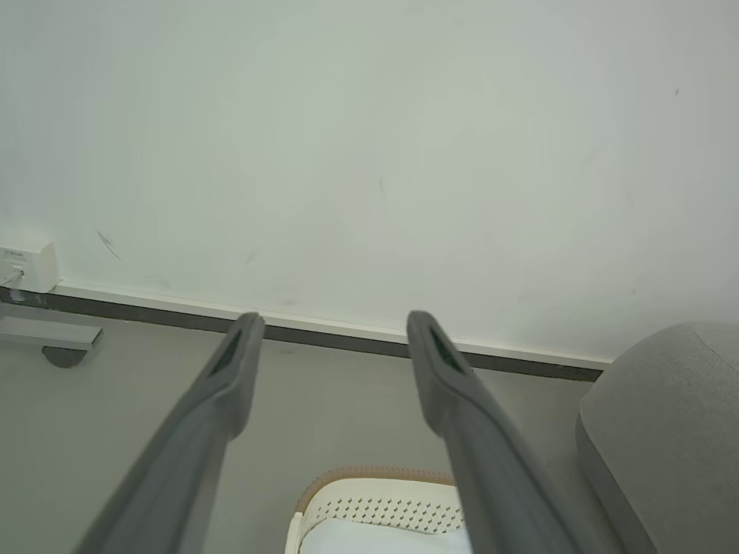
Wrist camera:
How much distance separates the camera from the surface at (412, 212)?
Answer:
About 670 mm.
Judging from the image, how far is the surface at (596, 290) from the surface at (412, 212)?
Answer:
About 424 mm.
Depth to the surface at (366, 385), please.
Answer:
About 750 mm.
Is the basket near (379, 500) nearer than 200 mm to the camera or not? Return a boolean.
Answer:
False
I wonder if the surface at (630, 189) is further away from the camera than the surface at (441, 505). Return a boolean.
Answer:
True
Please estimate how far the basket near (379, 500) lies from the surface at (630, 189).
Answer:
About 649 mm.
